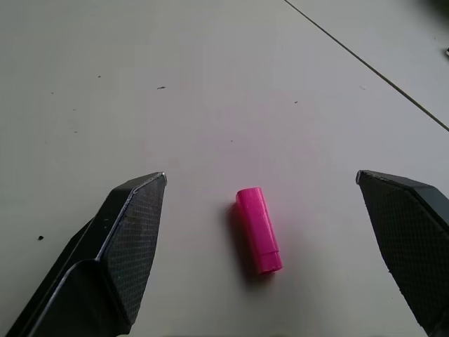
Q: Can you estimate how long the cap is? Measure in inches. Number only.
A: 1.4
Q: the cap, width
Measure in inches. Number only.
A: 0.5
Q: What depth does the camera see the cap at? Measure in inches. Number only.
A: 4.4
